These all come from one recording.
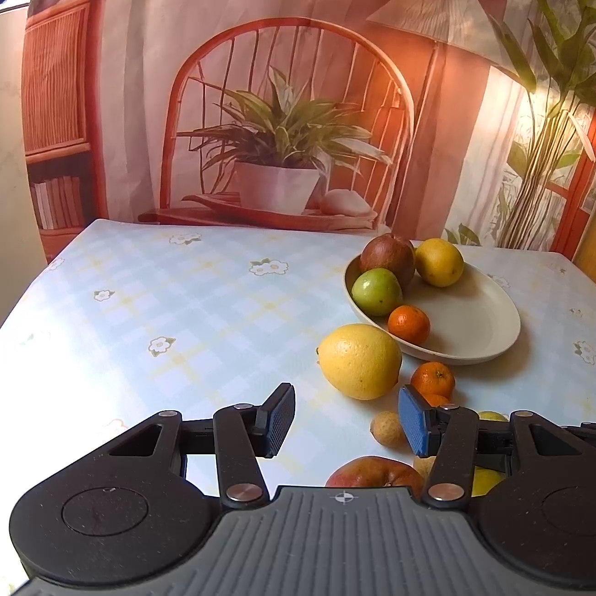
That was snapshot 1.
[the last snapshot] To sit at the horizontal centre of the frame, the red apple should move left.
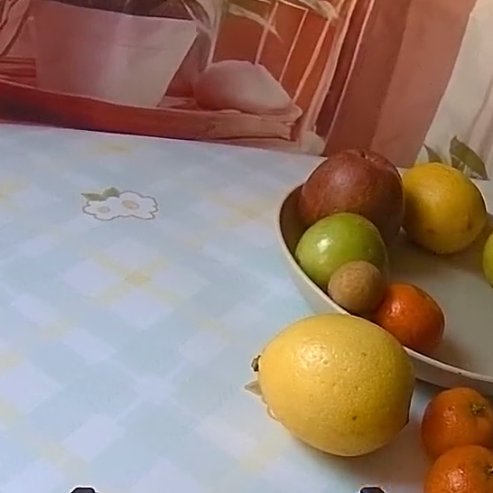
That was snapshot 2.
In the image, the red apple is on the right.
